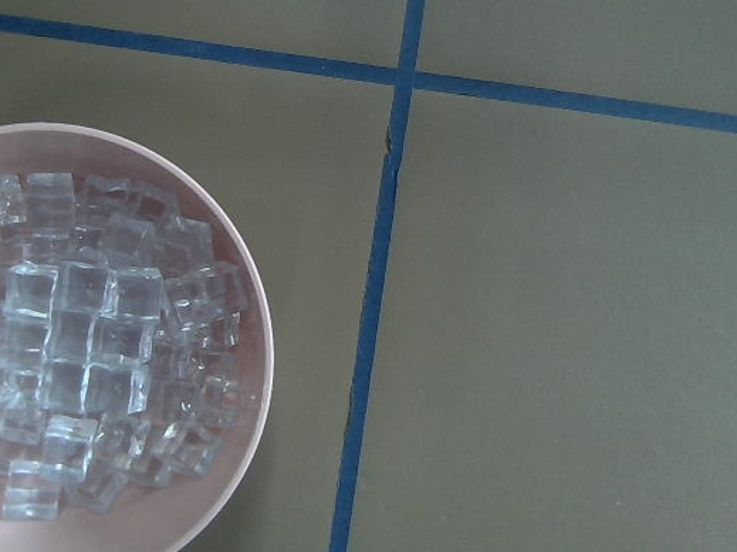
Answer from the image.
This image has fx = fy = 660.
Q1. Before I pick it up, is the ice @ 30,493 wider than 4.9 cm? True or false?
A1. False.

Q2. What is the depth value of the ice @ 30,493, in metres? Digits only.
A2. 0.323

